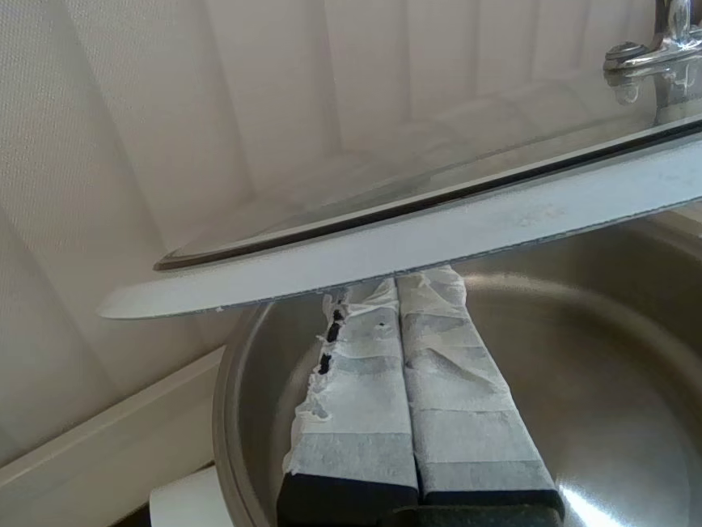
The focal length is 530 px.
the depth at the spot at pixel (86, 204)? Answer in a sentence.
Looking through the camera, the spot at pixel (86, 204) is about 31 centimetres away.
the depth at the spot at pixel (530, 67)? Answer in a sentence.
Looking through the camera, the spot at pixel (530, 67) is about 49 centimetres away.
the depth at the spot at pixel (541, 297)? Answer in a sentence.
Looking through the camera, the spot at pixel (541, 297) is about 40 centimetres away.
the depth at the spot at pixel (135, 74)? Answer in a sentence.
Looking through the camera, the spot at pixel (135, 74) is about 29 centimetres away.
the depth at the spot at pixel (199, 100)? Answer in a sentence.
Looking through the camera, the spot at pixel (199, 100) is about 32 centimetres away.
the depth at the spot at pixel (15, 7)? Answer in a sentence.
Looking through the camera, the spot at pixel (15, 7) is about 25 centimetres away.
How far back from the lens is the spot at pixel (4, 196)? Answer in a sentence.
Judging by eye, the spot at pixel (4, 196) is 28 centimetres from the camera.
